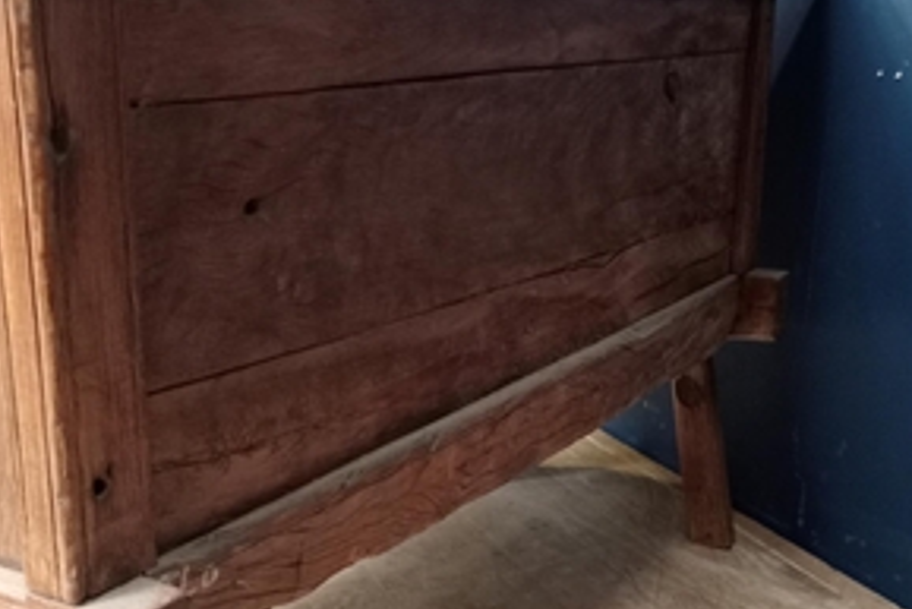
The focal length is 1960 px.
From where the picture was taken, the cabinet side panel at 399,194 is about 1.58 meters away.
The camera is separated from the wooden batten at 61,250 by 1.26 meters.
A string stretched from pixel 254,396 to the wooden batten at 61,250 would measure 0.24 meters.
Relative to the camera, pixel 140,364 sits at a depth of 1.34 meters.
The z-distance from the camera to pixel 254,396 is 1.46 meters.
The vector from pixel 61,298 to the cabinet side panel at 399,194 has a length of 0.40 meters.
In this image, the depth of pixel 373,329 is roughly 1.58 meters.
